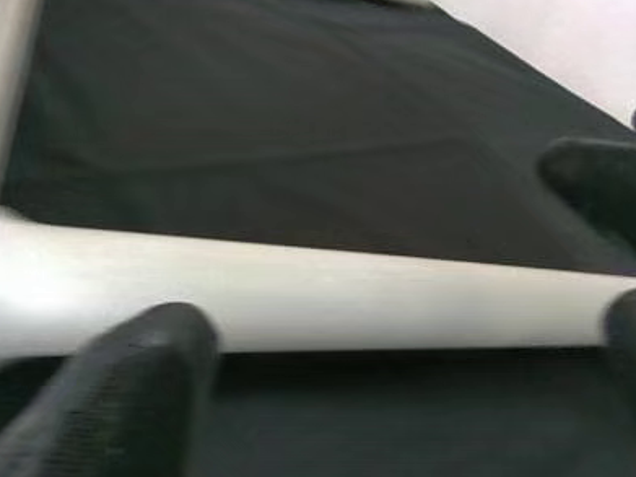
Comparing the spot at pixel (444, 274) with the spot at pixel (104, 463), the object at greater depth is the spot at pixel (444, 274).
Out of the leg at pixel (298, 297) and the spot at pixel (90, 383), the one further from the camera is the leg at pixel (298, 297).
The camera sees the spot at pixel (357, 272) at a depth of twenty-one centimetres.
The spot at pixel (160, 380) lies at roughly eight centimetres from the camera.
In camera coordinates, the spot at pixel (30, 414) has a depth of seven centimetres.
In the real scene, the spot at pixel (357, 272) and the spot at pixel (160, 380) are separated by thirteen centimetres, point to point.
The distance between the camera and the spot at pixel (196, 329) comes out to ten centimetres.
